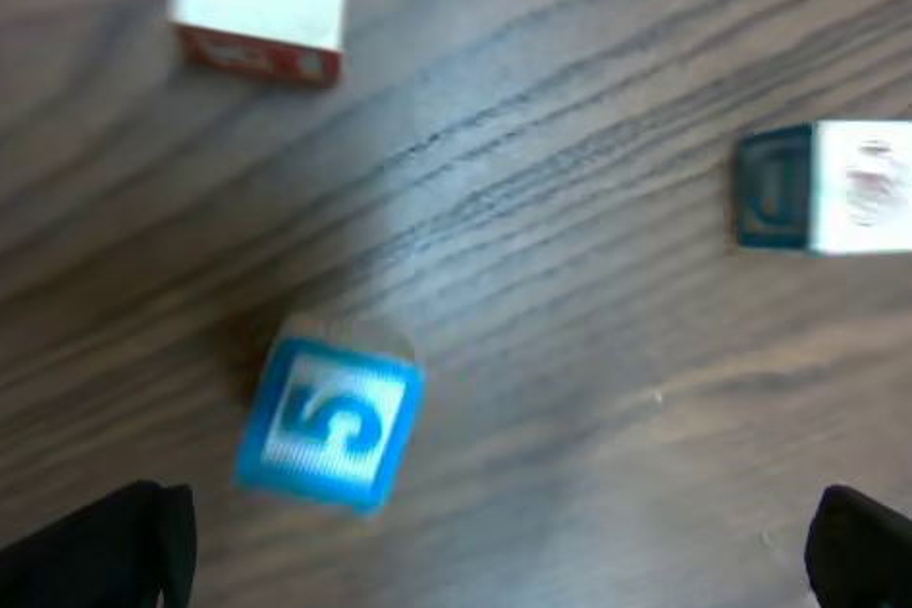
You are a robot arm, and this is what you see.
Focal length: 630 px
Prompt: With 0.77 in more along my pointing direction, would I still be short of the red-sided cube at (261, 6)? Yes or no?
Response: yes

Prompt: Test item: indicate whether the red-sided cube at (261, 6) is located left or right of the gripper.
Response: left

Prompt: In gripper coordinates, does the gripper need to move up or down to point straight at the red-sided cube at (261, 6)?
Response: up

